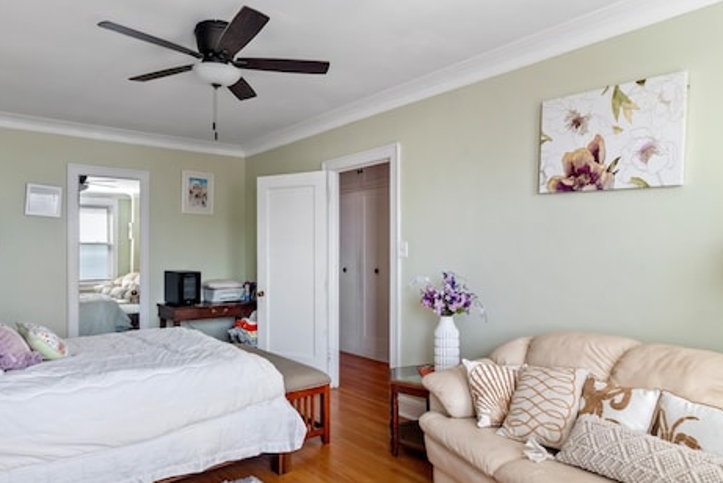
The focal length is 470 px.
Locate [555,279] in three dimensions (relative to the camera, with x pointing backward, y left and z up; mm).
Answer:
(-2986, -1154, -241)

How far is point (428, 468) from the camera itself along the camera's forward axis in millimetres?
2877

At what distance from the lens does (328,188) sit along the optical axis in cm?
451

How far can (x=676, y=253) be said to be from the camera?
2.56 m

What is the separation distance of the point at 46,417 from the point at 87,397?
0.60ft

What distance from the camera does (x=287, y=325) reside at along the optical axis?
4.65 metres

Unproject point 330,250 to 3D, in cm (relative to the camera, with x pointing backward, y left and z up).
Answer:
(-441, 31, -9)

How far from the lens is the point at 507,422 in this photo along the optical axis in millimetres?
2327

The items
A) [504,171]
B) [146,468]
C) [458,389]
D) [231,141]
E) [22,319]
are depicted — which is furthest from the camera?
[231,141]

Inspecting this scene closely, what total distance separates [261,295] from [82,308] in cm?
208

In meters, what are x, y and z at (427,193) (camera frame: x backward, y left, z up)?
(-3.71, -0.48, 0.36)

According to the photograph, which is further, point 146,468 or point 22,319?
point 22,319

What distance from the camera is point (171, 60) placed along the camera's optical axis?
308 centimetres

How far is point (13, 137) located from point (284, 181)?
260cm

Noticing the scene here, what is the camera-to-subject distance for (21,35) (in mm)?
2617

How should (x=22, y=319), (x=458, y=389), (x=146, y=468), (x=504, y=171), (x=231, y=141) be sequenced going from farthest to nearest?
(x=231, y=141), (x=22, y=319), (x=504, y=171), (x=458, y=389), (x=146, y=468)

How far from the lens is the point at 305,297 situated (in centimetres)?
455

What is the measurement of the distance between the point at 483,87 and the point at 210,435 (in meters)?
2.80

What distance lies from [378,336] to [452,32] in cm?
386

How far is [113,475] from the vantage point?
6.69ft

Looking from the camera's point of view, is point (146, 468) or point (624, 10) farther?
point (624, 10)

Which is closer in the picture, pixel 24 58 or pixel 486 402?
pixel 486 402

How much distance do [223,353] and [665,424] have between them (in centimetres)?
216
